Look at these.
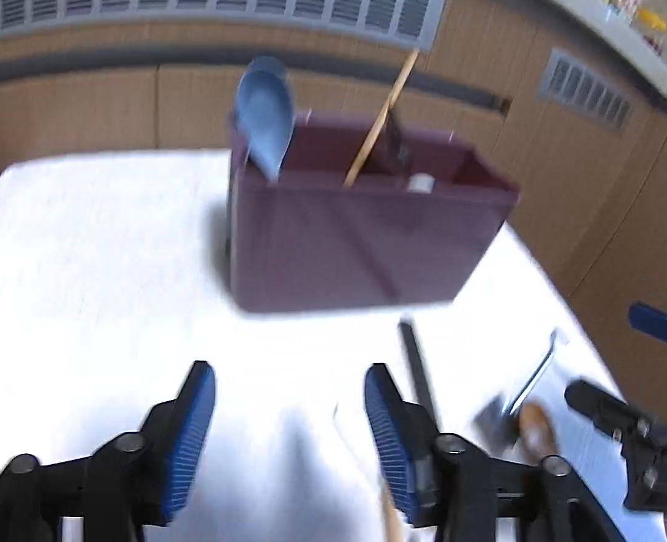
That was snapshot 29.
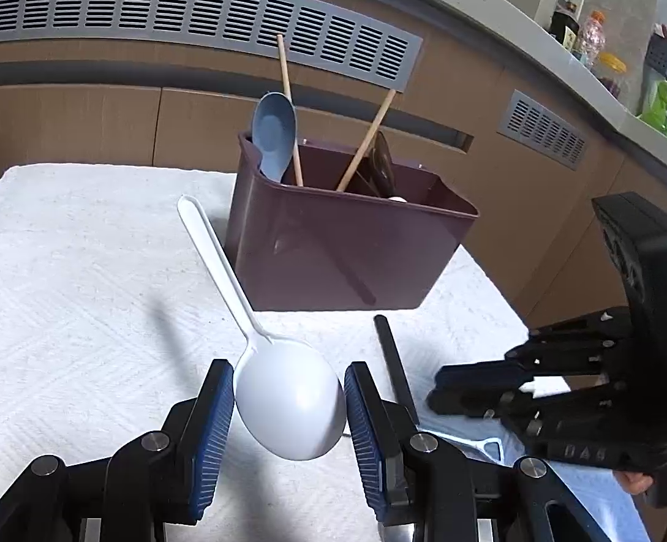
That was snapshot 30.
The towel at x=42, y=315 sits 7.5 inches from the camera.
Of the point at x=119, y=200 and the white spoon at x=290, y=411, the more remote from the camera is the point at x=119, y=200.
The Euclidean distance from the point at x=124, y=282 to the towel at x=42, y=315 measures 2.7 inches.
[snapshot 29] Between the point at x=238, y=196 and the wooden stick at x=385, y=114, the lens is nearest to the point at x=238, y=196.
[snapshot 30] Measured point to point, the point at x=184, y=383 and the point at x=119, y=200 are 8.3 inches apart.
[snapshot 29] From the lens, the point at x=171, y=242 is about 10.4 inches away.
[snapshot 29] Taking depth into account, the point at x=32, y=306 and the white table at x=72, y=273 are 1.6 inches apart.
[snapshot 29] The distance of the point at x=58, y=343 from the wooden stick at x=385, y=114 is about 10.1 inches.
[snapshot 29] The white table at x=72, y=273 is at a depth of 8.6 inches.
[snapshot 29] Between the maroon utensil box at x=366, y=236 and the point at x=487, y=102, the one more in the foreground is the maroon utensil box at x=366, y=236.
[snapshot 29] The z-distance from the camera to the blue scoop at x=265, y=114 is 8.3 inches.
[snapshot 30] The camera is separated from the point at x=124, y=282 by 9.6 inches.
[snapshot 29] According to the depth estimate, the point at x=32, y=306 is 7.4 inches from the camera.
